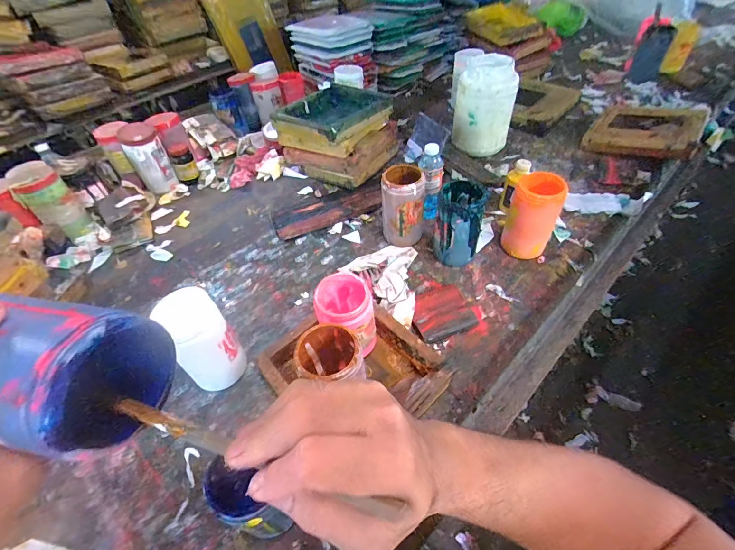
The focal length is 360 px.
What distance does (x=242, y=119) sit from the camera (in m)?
1.30

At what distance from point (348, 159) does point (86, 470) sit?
0.84 m

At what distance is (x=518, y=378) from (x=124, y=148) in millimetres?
1129

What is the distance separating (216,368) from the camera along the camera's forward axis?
0.59m

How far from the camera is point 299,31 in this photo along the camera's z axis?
1310 mm

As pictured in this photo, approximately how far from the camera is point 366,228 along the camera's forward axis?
926 mm

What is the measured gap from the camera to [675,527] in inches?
10.83

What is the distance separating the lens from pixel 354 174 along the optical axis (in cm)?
99.6

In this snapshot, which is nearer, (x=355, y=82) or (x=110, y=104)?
(x=355, y=82)

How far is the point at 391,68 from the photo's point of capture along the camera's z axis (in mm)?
1460

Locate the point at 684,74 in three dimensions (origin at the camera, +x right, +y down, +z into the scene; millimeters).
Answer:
(1322, -836, 1494)

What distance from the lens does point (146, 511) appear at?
0.51 m

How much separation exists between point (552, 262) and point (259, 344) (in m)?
0.66

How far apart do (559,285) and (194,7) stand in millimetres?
1992

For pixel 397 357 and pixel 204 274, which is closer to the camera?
pixel 397 357

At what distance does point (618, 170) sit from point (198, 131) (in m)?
1.30

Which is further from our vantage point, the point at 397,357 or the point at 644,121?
the point at 644,121

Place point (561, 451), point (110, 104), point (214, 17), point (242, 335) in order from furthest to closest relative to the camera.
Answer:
point (214, 17)
point (110, 104)
point (242, 335)
point (561, 451)

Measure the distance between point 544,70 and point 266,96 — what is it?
1136mm

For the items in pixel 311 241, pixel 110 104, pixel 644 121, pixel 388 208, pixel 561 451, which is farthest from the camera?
pixel 110 104

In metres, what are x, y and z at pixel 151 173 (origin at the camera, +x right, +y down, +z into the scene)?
(-0.630, -0.296, 1.047)

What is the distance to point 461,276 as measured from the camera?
0.79 meters

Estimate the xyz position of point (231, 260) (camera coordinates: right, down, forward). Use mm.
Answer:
(-332, -35, 877)
